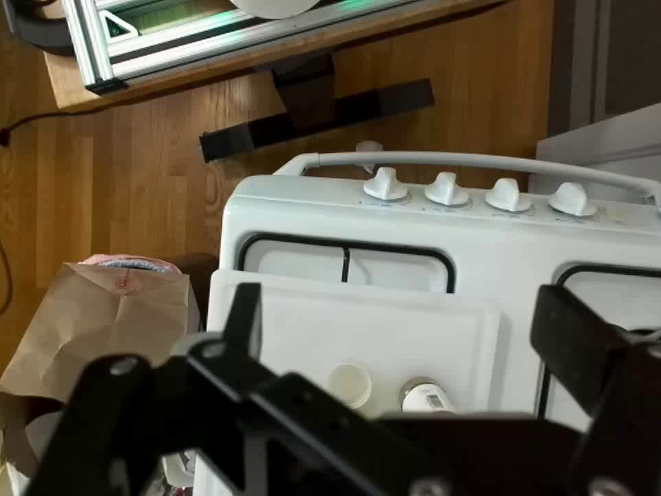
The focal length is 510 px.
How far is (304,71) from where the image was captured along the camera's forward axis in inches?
37.18

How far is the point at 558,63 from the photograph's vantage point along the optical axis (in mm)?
1417

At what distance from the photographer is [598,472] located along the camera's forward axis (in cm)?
7.5

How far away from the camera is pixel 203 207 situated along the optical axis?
4.991ft

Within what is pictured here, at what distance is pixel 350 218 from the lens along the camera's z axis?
547 mm

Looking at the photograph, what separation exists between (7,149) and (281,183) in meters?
1.347

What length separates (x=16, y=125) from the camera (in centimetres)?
152.4

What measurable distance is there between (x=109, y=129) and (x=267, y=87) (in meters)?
0.504

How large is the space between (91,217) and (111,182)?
129mm

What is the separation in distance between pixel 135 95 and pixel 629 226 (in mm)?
594

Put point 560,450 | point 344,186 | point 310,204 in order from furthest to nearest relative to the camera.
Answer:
point 344,186 → point 310,204 → point 560,450

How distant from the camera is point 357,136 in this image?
4.752 ft

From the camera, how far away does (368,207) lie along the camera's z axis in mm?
562

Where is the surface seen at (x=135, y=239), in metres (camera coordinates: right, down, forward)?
(-0.608, -0.027, 1.539)

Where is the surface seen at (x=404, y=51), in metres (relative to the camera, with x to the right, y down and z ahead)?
(0.204, -0.548, 1.425)

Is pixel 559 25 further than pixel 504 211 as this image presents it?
Yes

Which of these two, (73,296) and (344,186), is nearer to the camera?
(344,186)

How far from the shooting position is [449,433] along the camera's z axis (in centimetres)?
9.3

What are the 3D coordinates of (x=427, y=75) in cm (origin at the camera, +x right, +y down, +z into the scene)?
(26.9, -48.1, 142.8)

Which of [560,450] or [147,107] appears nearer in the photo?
[560,450]

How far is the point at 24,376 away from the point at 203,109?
42.43 inches

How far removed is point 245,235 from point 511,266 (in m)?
0.283

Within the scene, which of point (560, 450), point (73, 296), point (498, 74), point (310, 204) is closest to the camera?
point (560, 450)
